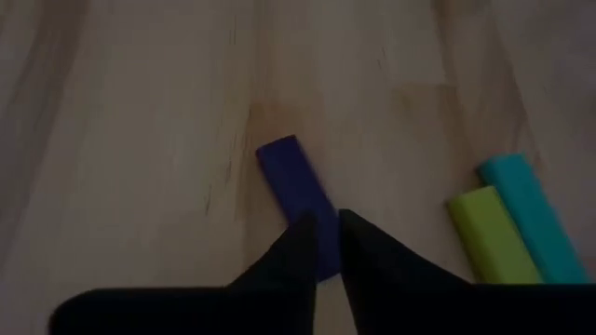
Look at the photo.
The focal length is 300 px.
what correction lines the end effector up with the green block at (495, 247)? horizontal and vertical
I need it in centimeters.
9.0 right; 3.4 down
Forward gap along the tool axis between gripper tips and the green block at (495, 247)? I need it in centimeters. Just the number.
3.5
